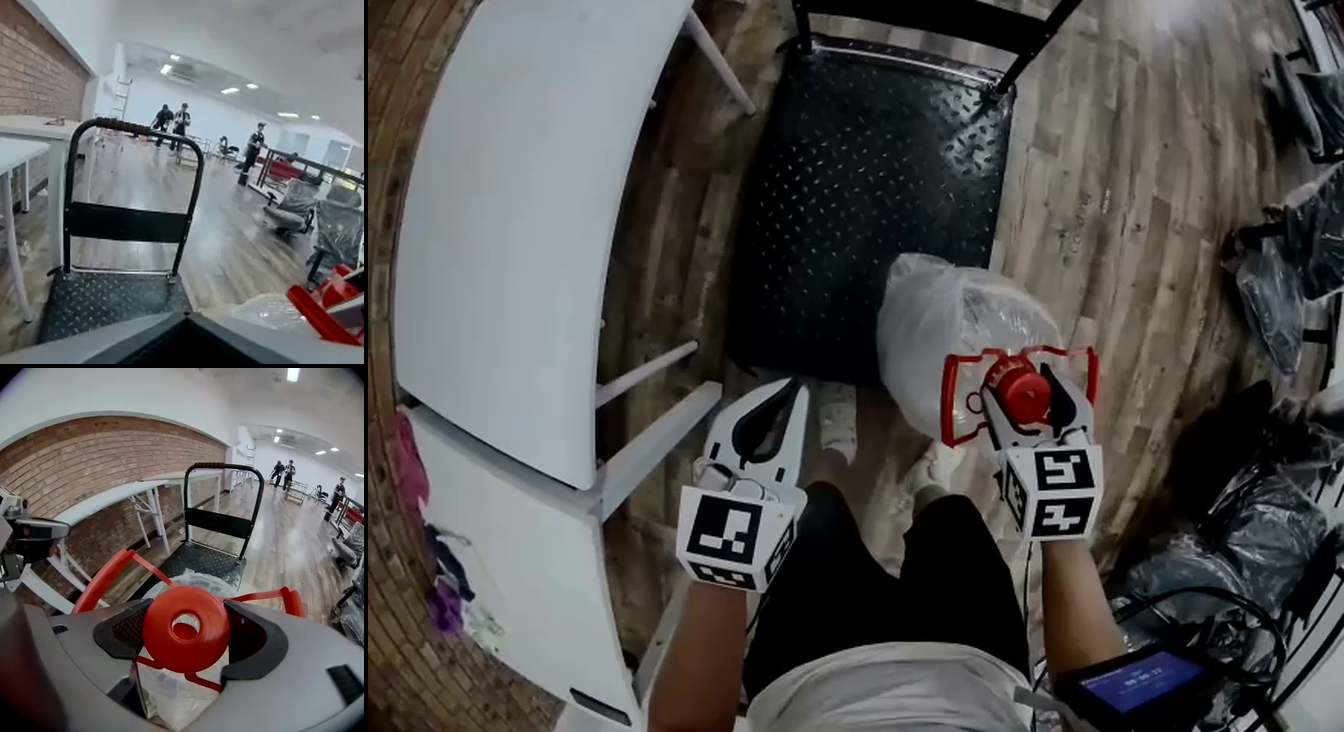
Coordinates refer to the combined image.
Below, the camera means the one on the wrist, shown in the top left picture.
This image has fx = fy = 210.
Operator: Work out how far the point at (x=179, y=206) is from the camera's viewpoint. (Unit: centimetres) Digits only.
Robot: 243
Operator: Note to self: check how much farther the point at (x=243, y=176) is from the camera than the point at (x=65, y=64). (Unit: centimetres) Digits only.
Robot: 284
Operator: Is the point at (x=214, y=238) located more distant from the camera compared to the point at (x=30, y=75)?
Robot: Yes
